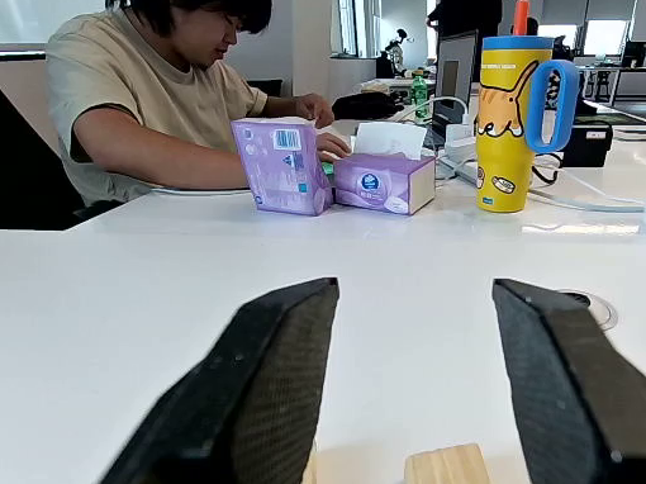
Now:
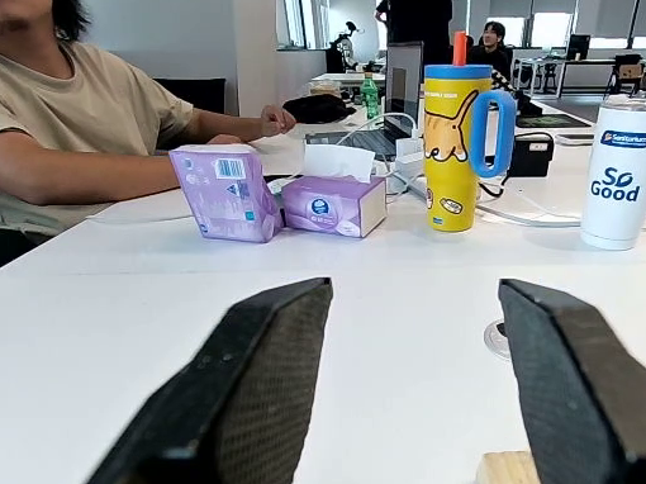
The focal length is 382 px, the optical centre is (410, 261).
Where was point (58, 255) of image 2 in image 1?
[126, 219]
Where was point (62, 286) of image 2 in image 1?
[128, 244]
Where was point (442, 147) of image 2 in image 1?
[497, 122]
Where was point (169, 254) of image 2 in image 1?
[225, 222]
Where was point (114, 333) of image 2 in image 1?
[173, 284]
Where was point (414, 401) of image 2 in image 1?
[464, 360]
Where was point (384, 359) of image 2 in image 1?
[432, 321]
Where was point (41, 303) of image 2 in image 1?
[107, 256]
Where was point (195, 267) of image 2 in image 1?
[249, 234]
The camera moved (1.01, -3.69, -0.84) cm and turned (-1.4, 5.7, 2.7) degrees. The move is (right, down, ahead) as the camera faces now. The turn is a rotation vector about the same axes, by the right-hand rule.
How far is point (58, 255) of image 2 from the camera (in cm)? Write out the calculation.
In image 1: (126, 219)
Lens distortion: small
With the camera's turn undone = (126, 219) rotated by (1.4, -5.7, -2.7) degrees = (59, 221)
Shift in y = 221 - 255 = -34 px
Pixels from centre = 221 - 261 = -40 px
Depth = (focal length · move down - pixels from centre · move ahead) / shift = (382 · (-3.69) - (-40) · (-0.84)) / (-34) = (-1409.58 - 33.6) / (-34) = -1443.18 / (-34) = 42.4 cm
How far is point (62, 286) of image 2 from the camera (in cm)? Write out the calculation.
In image 1: (128, 244)
Lens distortion: small
With the camera's turn undone = (128, 244) rotated by (1.4, -5.7, -2.7) degrees = (63, 248)
Shift in y = 248 - 286 = -38 px
Pixels from centre = 248 - 261 = -13 px
Depth = (focal length · move down - pixels from centre · move ahead) / shift = (382 · (-3.69) - (-13) · (-0.84)) / (-38) = (-1409.58 - 10.92) / (-38) = -1420.5 / (-38) = 37.4 cm
